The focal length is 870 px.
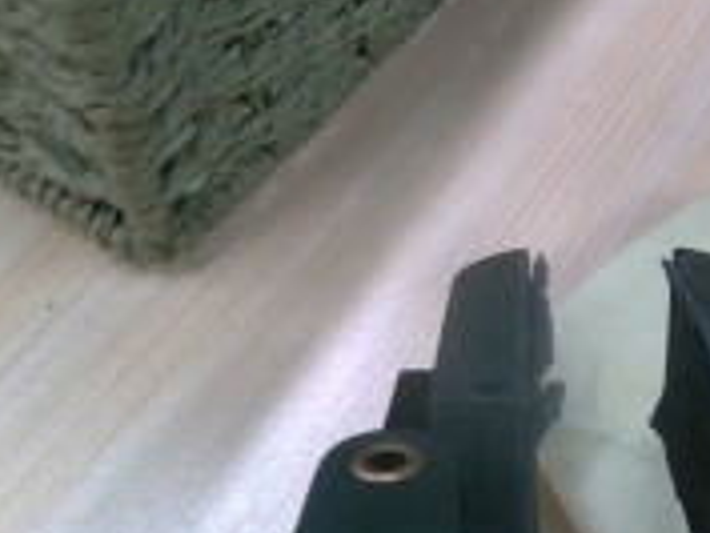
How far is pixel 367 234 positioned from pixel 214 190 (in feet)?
0.089

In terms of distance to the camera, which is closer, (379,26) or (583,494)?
(583,494)

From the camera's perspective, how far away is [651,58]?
186mm

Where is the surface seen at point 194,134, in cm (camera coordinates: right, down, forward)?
(-2.3, -2.0, 13.8)

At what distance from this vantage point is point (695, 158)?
171 mm

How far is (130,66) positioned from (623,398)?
0.084 meters

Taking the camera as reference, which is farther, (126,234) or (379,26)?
(379,26)

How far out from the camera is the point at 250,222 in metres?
0.159

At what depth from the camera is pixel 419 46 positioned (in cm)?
18.4

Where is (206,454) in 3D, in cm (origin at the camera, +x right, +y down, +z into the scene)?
(-2.1, 2.8, 13.7)

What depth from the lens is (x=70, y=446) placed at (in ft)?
0.450

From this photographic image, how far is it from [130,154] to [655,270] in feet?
0.286

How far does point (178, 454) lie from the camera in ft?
0.449

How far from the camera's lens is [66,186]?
0.471ft

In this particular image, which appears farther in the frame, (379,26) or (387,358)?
(379,26)

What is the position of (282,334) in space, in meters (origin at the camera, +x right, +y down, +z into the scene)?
(-0.011, 0.011, 0.148)

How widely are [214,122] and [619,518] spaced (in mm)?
84

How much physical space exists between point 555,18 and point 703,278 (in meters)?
0.122

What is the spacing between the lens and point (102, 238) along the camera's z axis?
0.153 metres

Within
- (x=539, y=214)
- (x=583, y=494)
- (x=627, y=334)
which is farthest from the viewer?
(x=539, y=214)

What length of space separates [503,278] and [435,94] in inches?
3.75

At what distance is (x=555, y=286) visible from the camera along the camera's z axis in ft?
0.504

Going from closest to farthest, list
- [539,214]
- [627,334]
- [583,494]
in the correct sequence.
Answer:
[583,494], [627,334], [539,214]
